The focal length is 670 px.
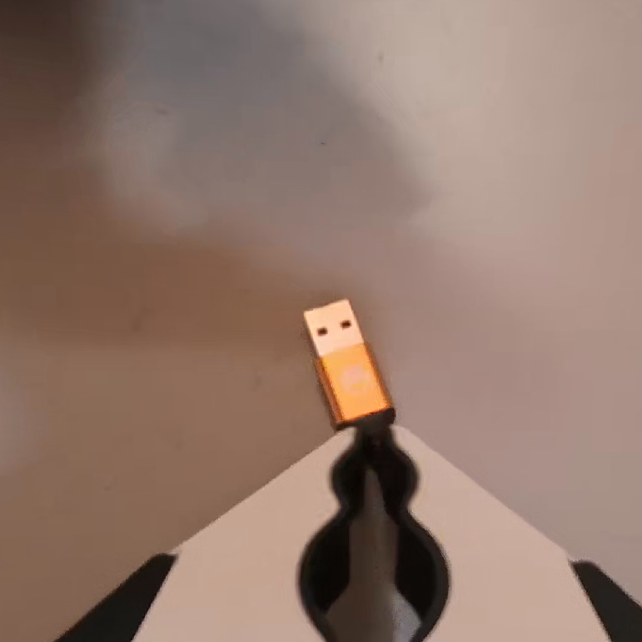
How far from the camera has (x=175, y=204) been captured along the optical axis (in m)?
0.196

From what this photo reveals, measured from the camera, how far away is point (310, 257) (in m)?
0.183

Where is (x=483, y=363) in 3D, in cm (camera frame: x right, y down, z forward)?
(4.1, 1.2, 16.4)

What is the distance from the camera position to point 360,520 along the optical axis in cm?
15.3

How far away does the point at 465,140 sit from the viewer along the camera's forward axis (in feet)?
0.618

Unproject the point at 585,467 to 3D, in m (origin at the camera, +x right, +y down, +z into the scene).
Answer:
(0.063, 0.035, 0.149)

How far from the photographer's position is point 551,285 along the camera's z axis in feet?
0.553

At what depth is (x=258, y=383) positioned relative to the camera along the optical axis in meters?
0.172

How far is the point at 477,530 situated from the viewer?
3.69 inches

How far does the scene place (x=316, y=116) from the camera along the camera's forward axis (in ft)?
0.652

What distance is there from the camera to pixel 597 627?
0.074 meters
